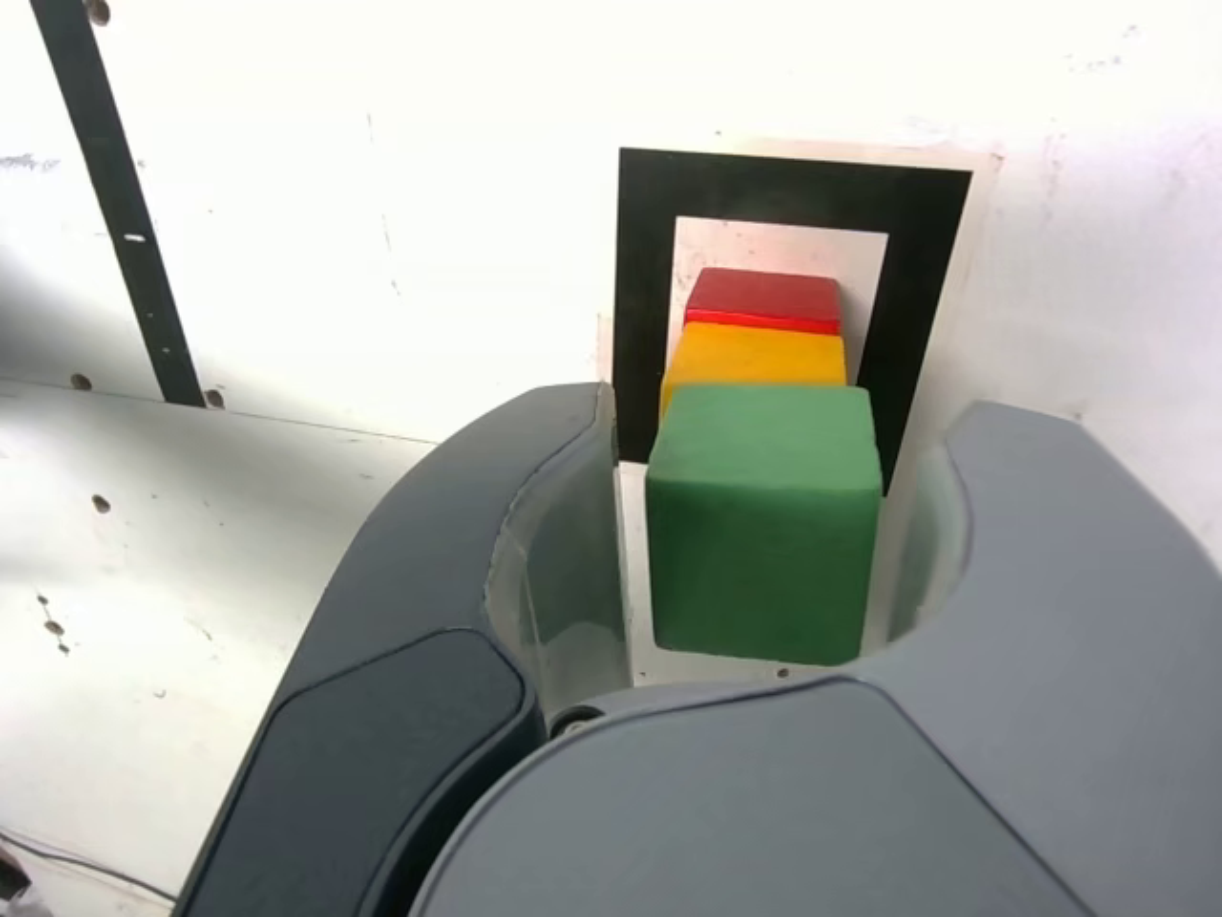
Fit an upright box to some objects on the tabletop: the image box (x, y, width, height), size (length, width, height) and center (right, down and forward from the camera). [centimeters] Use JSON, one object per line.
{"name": "red block", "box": [684, 267, 156, 67], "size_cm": [3.9, 0.6, 3.7], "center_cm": [4.4, -4.6, 21.1]}

